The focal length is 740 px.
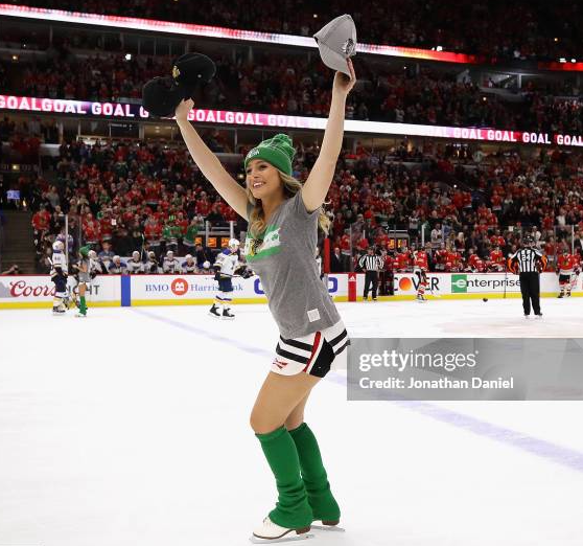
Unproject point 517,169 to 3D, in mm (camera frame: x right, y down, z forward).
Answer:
(9668, -4399, 31806)

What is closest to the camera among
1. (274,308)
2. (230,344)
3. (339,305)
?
(274,308)

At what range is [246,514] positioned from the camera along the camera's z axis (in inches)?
136

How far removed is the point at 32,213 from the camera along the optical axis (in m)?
20.9

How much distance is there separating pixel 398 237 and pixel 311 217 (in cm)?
1849

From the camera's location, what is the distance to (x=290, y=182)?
300 centimetres

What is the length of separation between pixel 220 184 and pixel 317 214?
0.49m

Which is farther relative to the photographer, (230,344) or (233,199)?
(230,344)

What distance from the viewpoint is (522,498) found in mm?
3662

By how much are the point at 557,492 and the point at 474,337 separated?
7688mm

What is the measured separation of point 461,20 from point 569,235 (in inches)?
819

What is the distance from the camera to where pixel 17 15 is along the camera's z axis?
93.1 ft

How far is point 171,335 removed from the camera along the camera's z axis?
1175 centimetres

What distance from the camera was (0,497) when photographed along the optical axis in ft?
11.9

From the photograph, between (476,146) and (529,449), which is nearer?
(529,449)

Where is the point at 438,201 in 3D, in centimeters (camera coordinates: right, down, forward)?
(528, -258, 2679)

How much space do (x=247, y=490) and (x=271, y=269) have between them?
1.46 m

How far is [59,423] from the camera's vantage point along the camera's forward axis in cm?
549

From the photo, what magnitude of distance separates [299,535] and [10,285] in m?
15.6

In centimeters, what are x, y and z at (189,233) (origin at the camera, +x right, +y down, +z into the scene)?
(-262, -101, 1913)

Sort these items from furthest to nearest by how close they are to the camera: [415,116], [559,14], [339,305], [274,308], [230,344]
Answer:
1. [559,14]
2. [415,116]
3. [339,305]
4. [230,344]
5. [274,308]

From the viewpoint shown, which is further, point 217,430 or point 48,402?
point 48,402

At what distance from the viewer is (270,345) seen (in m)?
10.4
